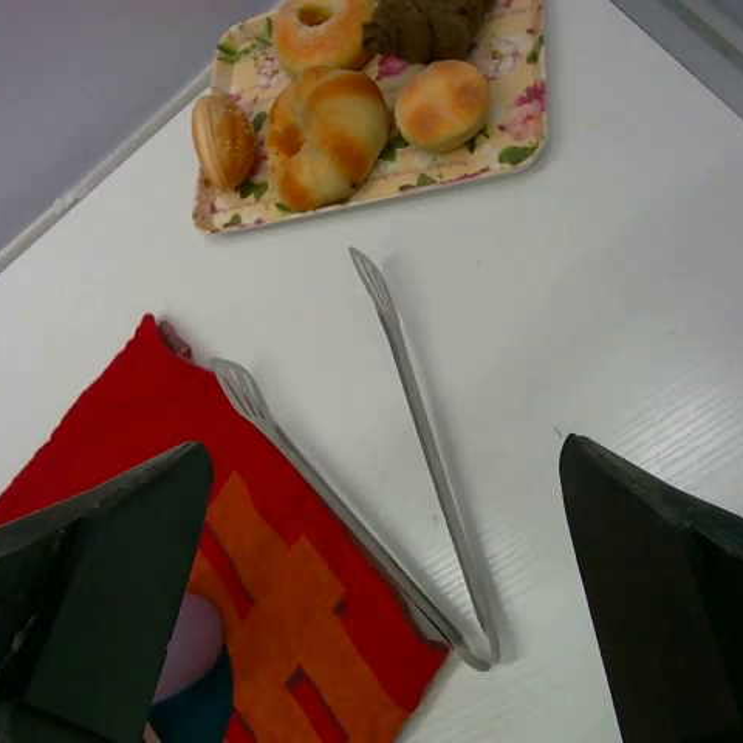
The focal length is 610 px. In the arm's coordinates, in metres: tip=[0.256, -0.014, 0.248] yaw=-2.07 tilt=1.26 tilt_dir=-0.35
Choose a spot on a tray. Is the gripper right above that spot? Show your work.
Tray: at (511, 54)
Where the gripper would land: (567, 534)
Offset right in the image ≈ -0.003 m
Offset up in the image ≈ 0.329 m
Image right, in the arm's axes = (cos(yaw), sin(yaw)) = (cos(-2.07), sin(-2.07)) = (-0.479, -0.878)
Image up, in the arm's axes = (-sin(yaw), cos(yaw)) = (0.878, -0.479)
Move = offset right * image right + offset up * image up = -0.003 * (-0.479, -0.878) + 0.329 * (0.878, -0.479) = (0.290, -0.155) m
New position = tip + move = (0.256, -0.014) + (0.290, -0.155) = (0.546, -0.169) m
Length of the move = sqrt(0.290^2 + (-0.155)^2) = 0.329 m
Lined up (within 0.02 m)? 0.329 >= 0.02, so no
